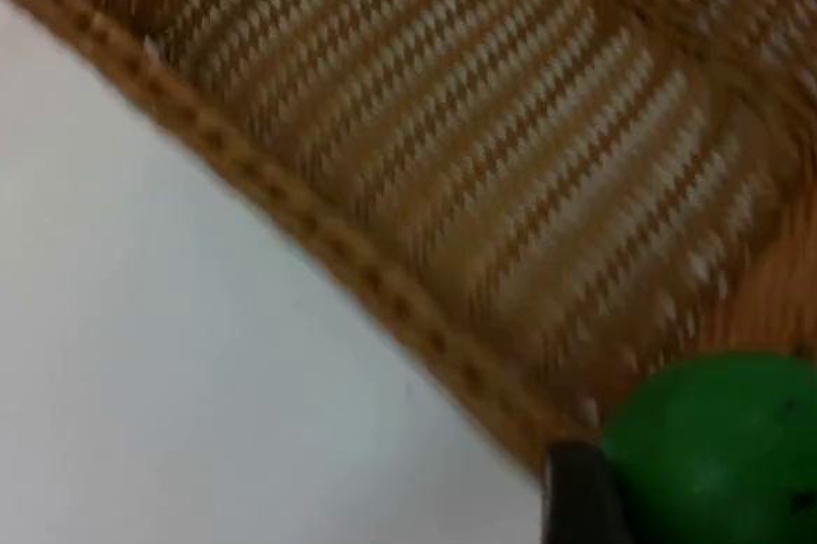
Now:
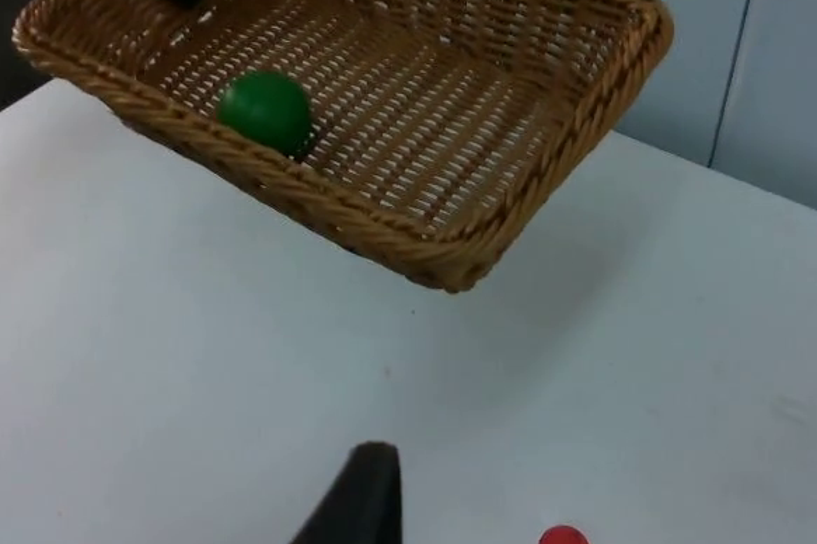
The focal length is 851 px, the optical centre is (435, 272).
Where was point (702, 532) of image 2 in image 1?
out of view
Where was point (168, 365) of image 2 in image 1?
[167, 321]
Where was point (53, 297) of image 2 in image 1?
[40, 207]
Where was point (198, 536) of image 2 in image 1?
out of view
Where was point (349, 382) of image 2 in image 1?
[370, 381]
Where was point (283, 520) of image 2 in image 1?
[279, 542]
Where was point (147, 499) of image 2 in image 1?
[129, 488]
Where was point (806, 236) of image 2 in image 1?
out of view
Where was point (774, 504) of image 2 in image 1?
out of view
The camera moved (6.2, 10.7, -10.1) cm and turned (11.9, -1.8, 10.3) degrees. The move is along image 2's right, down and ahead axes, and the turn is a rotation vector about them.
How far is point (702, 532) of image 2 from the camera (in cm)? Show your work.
In image 1: out of view, so can't triangulate
Depth: about 53.6 cm
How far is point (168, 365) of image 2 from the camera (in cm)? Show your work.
In image 1: (167, 321)
Lens distortion: small
Corrected for the turn = (167, 321) rotated by (-11.9, 1.8, -10.3) degrees = (216, 548)
Disparity in y = 548 - 365 = 183 px
Pixels from centre = 548 - 272 = 276 px
Depth = (focal length * move down - pixels from centre * move ahead) / disparity = (851 * 10.7 - 276 * (-10.1)) / 183 = (9105.7 - (-2787.6)) / 183 = 11893.3 / 183 = 65.0 cm
